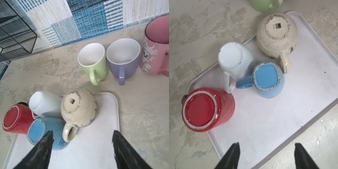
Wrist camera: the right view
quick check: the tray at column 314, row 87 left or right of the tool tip Right.
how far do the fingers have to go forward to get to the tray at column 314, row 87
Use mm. 195 mm.
